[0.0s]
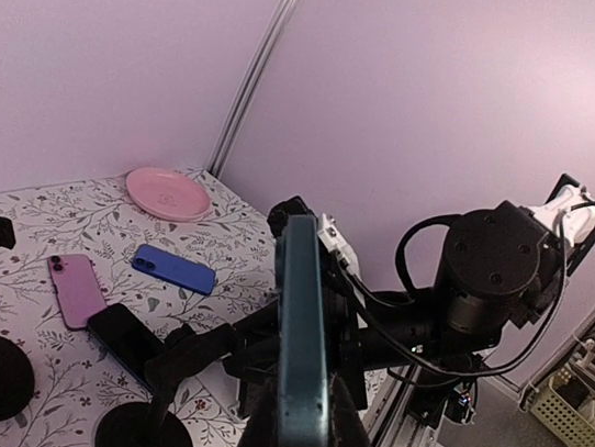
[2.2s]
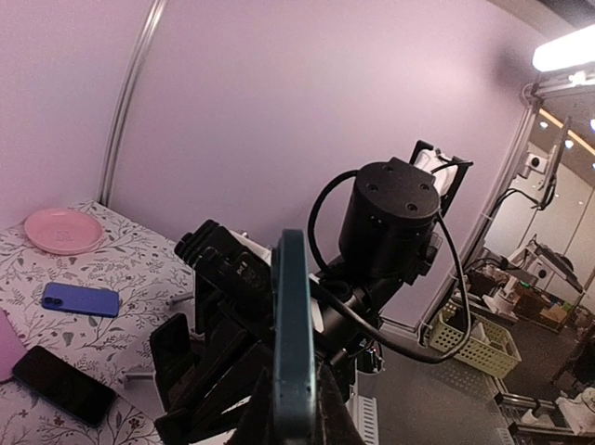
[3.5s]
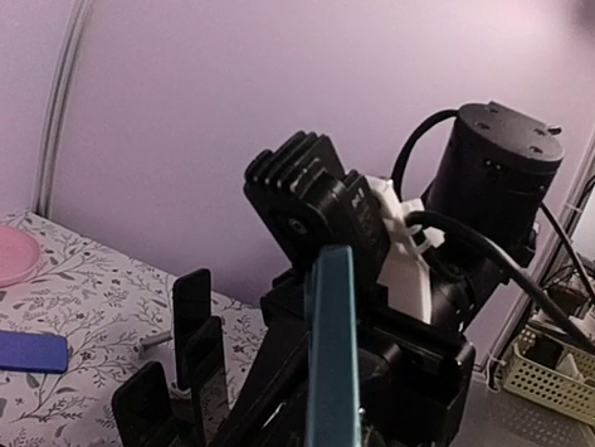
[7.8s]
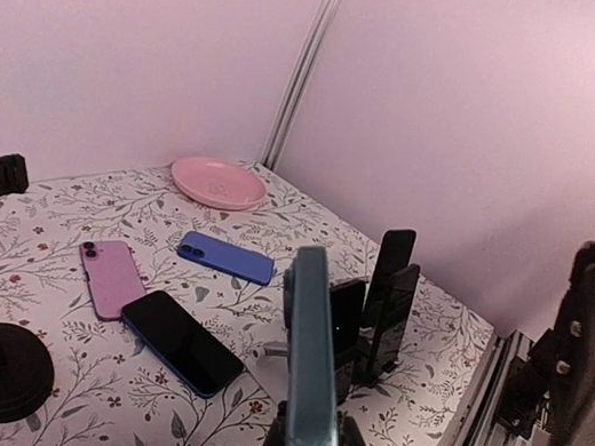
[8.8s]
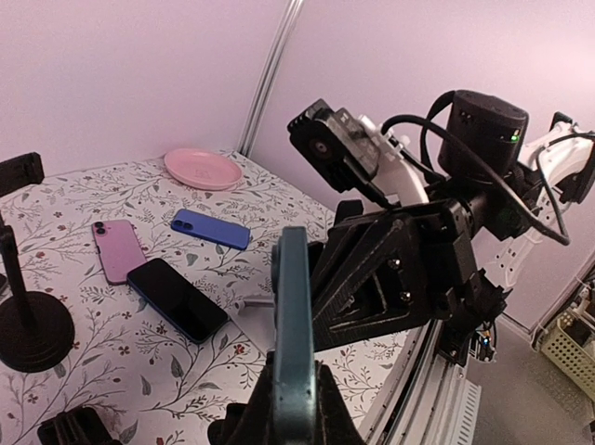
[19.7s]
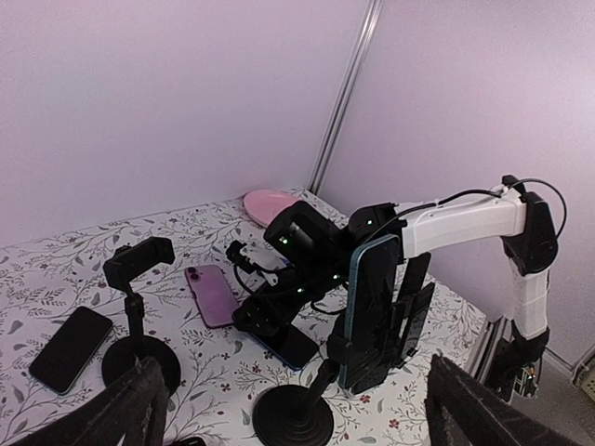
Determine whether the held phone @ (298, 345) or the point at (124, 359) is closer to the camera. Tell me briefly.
The point at (124, 359), it seems.
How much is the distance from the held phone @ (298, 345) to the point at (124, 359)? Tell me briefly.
Roughly 269 mm.
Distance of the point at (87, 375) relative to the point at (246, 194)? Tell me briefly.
Just about 642 mm.
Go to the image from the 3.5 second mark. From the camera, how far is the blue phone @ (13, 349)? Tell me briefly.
About 451 mm.
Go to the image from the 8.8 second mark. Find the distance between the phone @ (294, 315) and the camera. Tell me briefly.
It's roughly 74 mm from the lens.
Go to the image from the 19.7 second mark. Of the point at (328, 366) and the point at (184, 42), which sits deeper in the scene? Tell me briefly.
I think the point at (184, 42).
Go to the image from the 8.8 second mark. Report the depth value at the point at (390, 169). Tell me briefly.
The point at (390, 169) sits about 187 mm away.
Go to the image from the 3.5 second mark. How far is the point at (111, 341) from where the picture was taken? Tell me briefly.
554 mm.
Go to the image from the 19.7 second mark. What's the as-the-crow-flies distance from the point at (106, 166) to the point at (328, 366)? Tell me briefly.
My estimate is 536 mm.
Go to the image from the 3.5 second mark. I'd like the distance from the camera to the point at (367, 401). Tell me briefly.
The point at (367, 401) sits about 149 mm away.
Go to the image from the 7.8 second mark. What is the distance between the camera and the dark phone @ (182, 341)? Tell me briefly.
Estimated at 407 mm.
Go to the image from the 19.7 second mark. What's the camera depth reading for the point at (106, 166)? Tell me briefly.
It's roughly 544 mm from the lens.
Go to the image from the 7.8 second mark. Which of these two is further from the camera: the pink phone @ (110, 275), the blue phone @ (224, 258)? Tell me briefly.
It's the blue phone.
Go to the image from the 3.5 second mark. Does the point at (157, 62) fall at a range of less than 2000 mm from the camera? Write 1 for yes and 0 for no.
1
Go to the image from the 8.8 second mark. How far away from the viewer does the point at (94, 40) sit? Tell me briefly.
It's 451 mm away.
